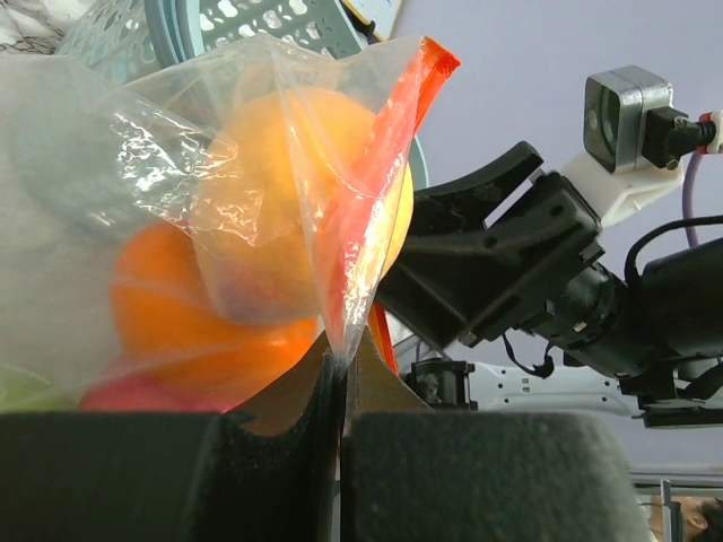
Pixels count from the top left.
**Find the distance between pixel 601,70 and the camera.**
0.737 meters

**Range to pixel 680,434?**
0.710 meters

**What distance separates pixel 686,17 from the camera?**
0.684 meters

